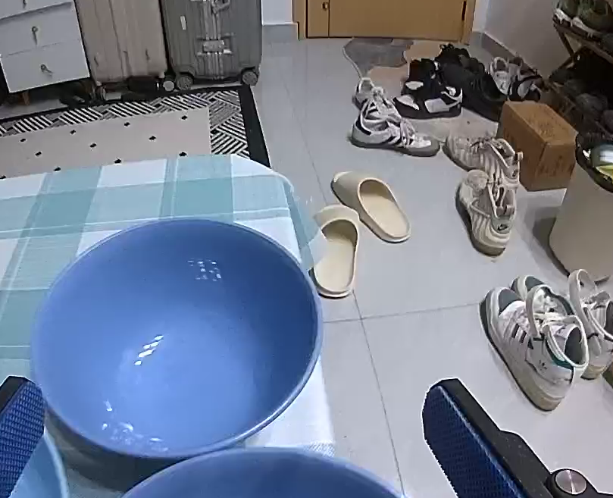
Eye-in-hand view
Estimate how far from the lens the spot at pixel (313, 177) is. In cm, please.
138.1
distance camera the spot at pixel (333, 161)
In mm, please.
1447
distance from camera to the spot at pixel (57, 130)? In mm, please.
1561
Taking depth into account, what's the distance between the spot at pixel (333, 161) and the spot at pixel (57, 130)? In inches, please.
41.6
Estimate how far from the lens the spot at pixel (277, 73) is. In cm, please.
191.0
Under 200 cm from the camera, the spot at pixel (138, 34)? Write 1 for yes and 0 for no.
1
